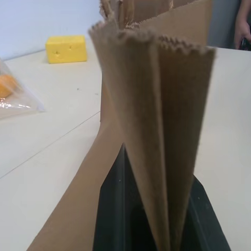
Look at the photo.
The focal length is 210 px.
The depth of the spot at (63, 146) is 25.8 centimeters.
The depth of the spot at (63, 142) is 26.4 centimeters.
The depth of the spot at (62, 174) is 21.9 centimeters.
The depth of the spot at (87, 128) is 28.7 centimeters.
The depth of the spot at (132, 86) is 4.3 centimeters.
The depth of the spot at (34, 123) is 30.0 centimeters.
